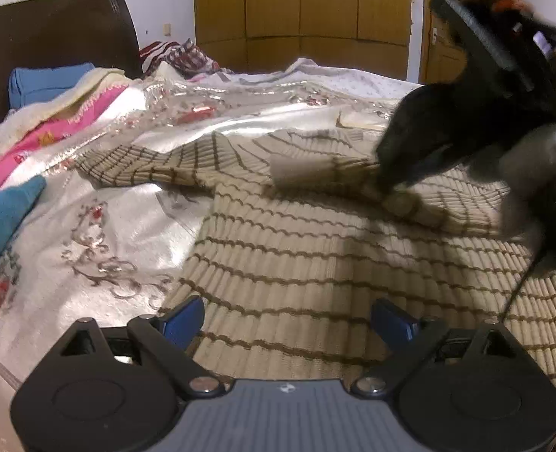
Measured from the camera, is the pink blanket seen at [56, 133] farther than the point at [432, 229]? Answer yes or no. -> Yes
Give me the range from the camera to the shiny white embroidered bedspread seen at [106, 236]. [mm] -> 245
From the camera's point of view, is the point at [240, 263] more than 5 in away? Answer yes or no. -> Yes
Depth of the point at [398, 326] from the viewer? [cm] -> 9.8
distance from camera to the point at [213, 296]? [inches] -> 7.2
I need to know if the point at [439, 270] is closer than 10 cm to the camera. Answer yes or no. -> No
